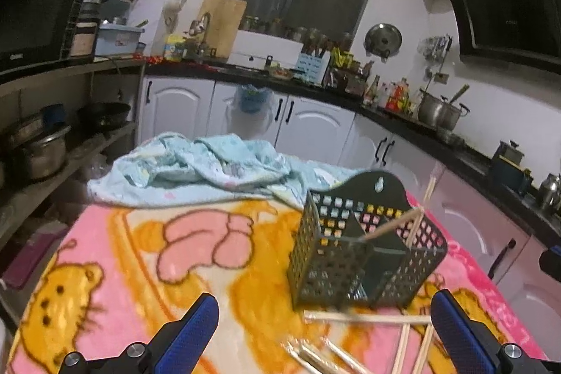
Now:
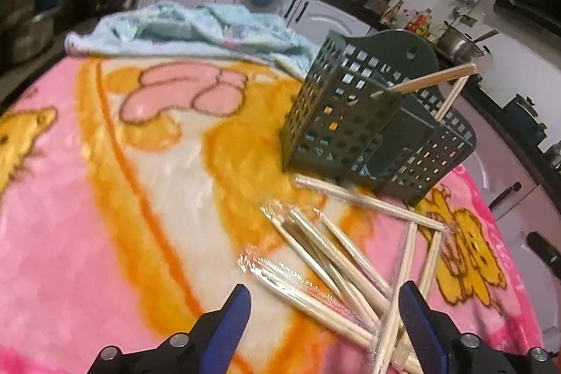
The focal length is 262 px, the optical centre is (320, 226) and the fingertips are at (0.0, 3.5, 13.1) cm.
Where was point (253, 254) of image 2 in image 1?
out of view
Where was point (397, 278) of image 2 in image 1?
out of view
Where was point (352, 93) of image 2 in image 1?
[332, 251]
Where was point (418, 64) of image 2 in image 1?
[386, 192]
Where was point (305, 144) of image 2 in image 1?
[307, 286]
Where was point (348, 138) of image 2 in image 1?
[339, 278]
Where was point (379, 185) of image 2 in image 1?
[373, 302]
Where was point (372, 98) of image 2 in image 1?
[349, 248]
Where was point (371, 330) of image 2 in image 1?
out of view
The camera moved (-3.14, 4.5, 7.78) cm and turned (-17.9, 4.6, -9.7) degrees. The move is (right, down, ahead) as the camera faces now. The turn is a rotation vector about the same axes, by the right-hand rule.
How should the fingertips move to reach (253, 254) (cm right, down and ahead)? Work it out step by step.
Same point in image 1: out of view, so can't triangulate
Estimated depth ≈ 16.8 cm
Right of the camera ≈ -4.5 cm
Down from the camera ≈ 1.9 cm
From the fingertips = (right, down, depth) − fingertips = (-4.5, 1.9, 16.8) − (0.0, 3.5, 13.1) = (-4.5, -1.6, 3.7) cm
Between the fingers? no
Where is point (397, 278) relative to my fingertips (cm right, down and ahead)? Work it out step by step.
Same point in image 1: out of view, so can't triangulate
Estimated depth ≈ 20.6 cm
Right of the camera ≈ 6.3 cm
Down from the camera ≈ 4.4 cm
From the fingertips = (right, down, depth) − fingertips = (6.3, 4.4, 20.6) − (0.0, 3.5, 13.1) = (6.3, 0.9, 7.5) cm
Between the fingers? no
